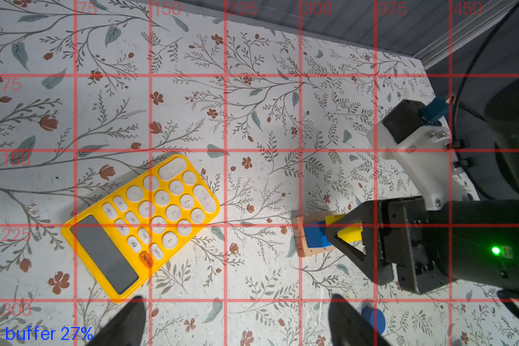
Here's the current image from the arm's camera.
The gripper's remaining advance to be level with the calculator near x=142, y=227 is 12.6 cm.
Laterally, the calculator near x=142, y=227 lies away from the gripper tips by 9.5 cm to the left.
